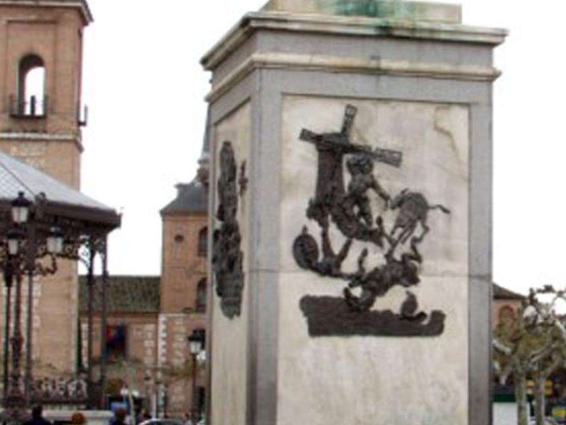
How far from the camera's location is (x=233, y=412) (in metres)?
12.7

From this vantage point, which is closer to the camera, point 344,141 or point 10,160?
point 344,141

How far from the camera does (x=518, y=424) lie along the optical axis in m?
47.1

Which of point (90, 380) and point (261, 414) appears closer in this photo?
point (261, 414)

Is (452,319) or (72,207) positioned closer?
(452,319)

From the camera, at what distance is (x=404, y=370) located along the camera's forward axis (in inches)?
492

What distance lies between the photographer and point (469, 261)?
12.6 m

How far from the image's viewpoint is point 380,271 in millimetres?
12475

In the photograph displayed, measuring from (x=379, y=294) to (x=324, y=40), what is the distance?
169cm

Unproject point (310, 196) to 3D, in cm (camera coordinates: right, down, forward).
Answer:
(18, -11, 1239)

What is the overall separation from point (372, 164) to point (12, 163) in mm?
29317

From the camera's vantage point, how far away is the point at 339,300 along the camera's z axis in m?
12.4

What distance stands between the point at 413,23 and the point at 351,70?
52 cm

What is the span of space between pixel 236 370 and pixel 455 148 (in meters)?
2.07

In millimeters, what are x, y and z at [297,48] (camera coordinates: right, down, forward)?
(97, -1068, 12425)

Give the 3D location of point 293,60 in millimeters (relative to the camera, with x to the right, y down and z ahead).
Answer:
(69, -981, 12358)

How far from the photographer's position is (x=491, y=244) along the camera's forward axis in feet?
41.7

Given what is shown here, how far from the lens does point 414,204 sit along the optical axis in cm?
1253

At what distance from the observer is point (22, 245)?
37509 millimetres

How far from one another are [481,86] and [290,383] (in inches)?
92.8

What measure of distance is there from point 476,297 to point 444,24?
5.99 ft
